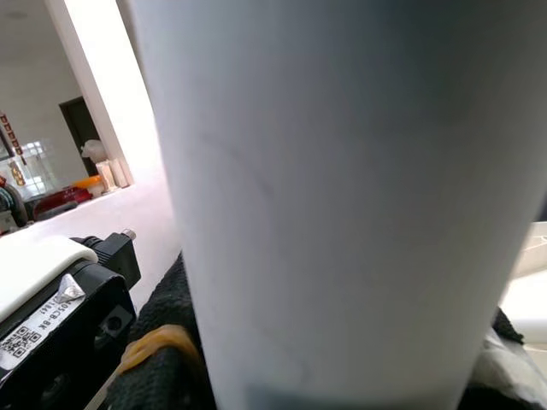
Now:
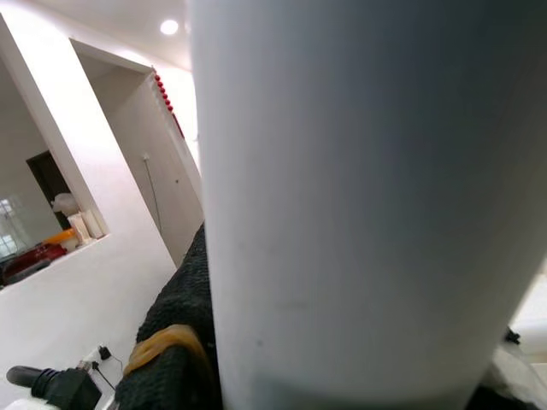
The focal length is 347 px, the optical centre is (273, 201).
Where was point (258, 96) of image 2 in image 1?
out of view
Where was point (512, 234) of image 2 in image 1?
out of view
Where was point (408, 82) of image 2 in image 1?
out of view
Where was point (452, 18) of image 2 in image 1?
out of view
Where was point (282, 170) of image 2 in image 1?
out of view
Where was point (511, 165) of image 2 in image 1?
out of view
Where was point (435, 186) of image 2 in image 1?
out of view
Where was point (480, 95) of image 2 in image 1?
out of view
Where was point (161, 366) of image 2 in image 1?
on the gripper
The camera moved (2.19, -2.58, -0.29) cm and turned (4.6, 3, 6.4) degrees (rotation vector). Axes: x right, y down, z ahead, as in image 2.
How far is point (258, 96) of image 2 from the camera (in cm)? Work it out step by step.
Same point in image 1: out of view, so can't triangulate
Depth by eye: about 4.5 cm
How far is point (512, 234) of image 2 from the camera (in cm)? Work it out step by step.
Same point in image 1: out of view, so can't triangulate
Depth by eye: about 5.0 cm
